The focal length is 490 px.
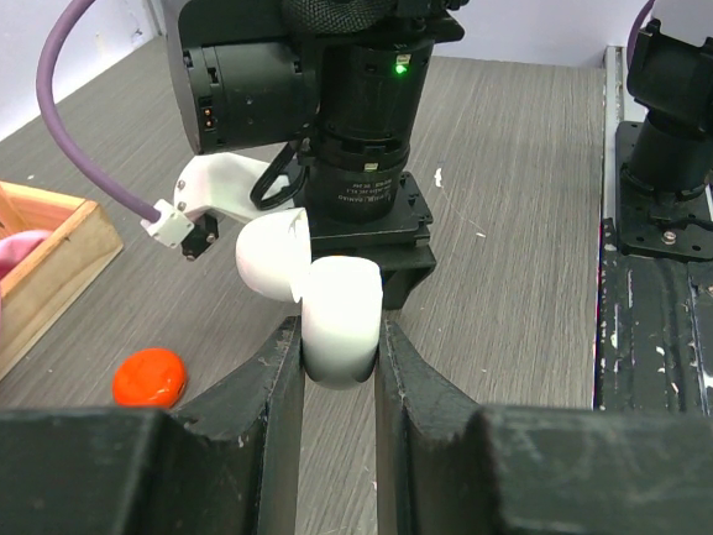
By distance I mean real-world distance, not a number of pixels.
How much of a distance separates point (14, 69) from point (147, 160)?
27.1 cm

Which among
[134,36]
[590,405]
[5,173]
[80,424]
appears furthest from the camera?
[134,36]

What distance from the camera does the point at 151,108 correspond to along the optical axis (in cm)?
63.4

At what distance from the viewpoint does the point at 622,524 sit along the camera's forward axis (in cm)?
3.0

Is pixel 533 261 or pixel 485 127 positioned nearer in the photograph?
pixel 533 261

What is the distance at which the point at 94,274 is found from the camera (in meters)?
0.415

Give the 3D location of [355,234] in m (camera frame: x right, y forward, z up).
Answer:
(-0.001, 0.276, 0.019)

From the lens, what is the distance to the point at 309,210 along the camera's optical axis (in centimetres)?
28.2

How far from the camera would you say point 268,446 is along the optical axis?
0.077 meters

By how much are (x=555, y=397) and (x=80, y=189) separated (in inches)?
19.63

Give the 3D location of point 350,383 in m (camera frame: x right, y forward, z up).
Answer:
(-0.002, 0.126, -0.030)

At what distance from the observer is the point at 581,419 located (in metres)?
0.035

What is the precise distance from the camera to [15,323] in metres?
0.350

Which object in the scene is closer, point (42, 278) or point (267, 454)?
point (267, 454)

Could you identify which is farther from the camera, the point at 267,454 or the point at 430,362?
the point at 430,362

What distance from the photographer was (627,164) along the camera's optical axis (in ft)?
1.483

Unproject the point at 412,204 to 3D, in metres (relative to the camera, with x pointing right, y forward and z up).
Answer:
(0.034, 0.304, 0.039)

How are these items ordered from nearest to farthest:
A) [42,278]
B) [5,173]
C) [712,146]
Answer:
[42,278] < [712,146] < [5,173]

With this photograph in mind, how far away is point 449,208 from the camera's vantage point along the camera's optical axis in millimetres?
455

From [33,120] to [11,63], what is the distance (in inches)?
2.95

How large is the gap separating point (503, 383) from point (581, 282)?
0.117 m

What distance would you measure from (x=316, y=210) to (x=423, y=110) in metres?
0.353

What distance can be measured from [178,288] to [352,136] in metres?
0.236
